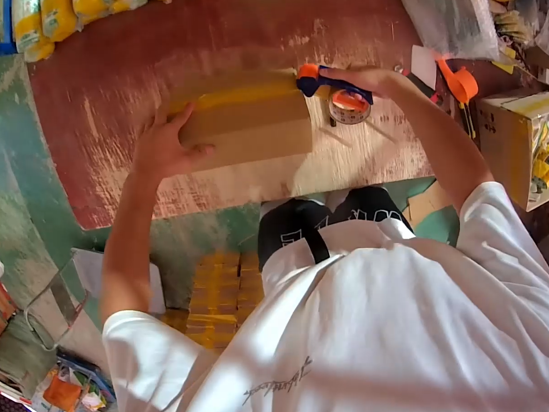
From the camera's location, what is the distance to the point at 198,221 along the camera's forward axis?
5.440 feet

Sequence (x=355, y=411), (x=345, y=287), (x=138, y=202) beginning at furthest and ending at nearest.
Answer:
(x=138, y=202), (x=345, y=287), (x=355, y=411)

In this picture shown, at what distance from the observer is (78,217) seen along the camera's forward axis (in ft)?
2.539

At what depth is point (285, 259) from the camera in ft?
1.939

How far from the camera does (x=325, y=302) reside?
12.66 inches

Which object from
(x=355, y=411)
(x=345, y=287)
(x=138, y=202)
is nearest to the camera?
(x=355, y=411)

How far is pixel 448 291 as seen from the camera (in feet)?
0.809

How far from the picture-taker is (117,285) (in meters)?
0.351

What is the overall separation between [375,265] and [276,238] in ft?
1.086

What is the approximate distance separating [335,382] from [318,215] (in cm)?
47.6

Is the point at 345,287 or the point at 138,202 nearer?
the point at 345,287

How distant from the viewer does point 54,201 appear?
62.28 inches

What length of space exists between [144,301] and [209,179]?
1.312 ft

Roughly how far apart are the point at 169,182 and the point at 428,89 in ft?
2.407

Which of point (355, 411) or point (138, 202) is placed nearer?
point (355, 411)

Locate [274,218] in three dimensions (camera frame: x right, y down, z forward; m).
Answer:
(0.001, 0.032, 0.725)

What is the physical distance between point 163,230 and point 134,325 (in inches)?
58.31

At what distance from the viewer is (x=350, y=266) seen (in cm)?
36.7

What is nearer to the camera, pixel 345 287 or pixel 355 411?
pixel 355 411

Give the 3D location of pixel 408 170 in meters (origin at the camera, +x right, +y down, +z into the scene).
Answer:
(0.368, -0.098, 0.700)

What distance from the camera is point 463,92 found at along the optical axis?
21.41 inches

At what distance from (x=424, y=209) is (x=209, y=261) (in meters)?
1.359

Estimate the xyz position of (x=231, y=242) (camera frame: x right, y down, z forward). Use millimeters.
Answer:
(-255, 219, 1659)
